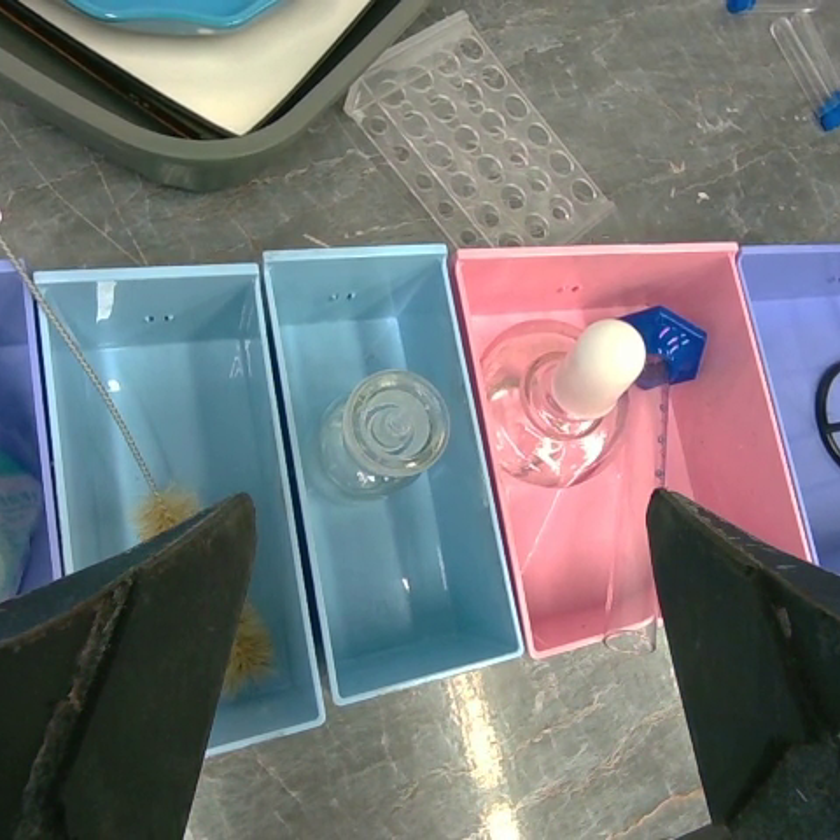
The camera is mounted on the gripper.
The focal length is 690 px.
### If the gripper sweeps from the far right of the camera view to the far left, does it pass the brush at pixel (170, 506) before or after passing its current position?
after

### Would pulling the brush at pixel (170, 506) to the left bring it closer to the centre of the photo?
no

